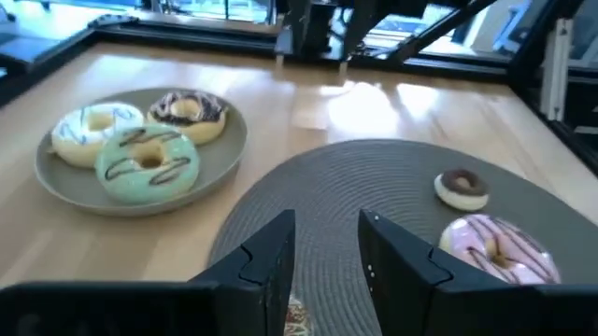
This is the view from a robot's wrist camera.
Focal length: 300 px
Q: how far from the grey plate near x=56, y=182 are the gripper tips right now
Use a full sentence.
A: From the end effector fingertips to the grey plate near x=56, y=182 it is 27.3 cm.
